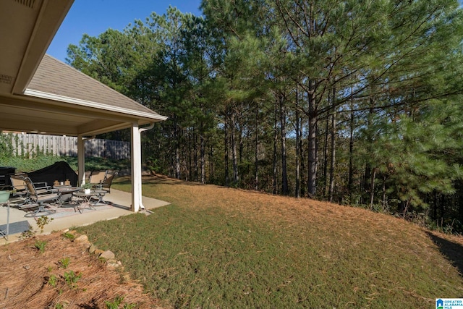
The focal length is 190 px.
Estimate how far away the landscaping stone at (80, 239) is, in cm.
330.8
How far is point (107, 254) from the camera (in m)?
2.77
